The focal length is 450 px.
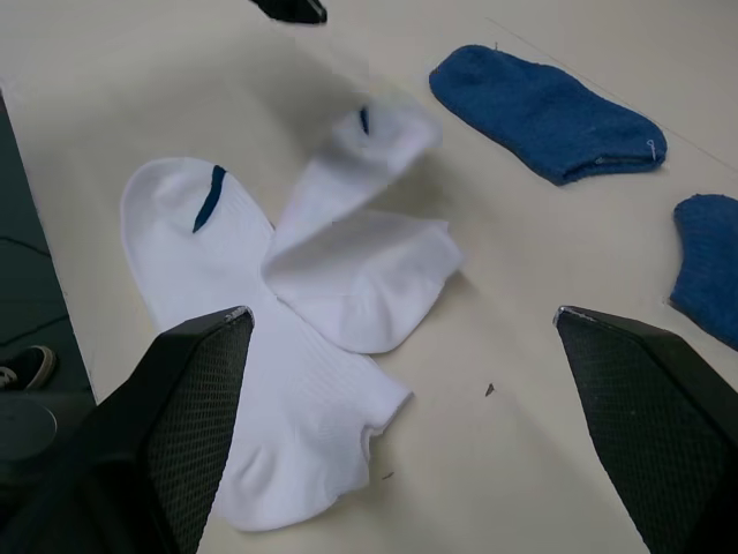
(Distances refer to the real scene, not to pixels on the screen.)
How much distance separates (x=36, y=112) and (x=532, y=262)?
388 mm

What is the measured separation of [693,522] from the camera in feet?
0.201

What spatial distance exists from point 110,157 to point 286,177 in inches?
5.25

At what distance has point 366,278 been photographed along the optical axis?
24.9 cm

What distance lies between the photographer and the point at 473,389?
8.41 inches

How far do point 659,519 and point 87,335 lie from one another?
26.2 centimetres

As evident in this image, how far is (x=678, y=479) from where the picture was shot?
0.064 m

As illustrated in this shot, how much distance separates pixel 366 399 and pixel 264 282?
88mm

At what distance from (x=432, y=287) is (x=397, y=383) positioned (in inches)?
2.25

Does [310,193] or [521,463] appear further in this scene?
[310,193]

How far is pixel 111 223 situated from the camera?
11.19 inches

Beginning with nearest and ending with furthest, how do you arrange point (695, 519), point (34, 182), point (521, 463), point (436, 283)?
1. point (695, 519)
2. point (521, 463)
3. point (436, 283)
4. point (34, 182)

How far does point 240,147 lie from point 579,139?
22.9 centimetres

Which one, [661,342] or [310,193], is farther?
[310,193]

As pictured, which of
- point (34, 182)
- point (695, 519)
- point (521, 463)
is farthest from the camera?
point (34, 182)

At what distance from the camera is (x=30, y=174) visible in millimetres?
314

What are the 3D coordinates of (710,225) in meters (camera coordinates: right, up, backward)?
(0.191, 0.027, -0.249)

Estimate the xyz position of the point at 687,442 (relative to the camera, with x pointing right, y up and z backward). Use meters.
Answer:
(0.045, -0.024, -0.063)

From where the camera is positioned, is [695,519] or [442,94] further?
[442,94]

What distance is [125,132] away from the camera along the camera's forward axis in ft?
1.095

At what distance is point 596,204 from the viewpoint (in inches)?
10.70

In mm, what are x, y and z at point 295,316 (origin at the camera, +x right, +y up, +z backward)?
(-38, -22, -239)

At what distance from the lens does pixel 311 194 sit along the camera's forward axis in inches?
10.03
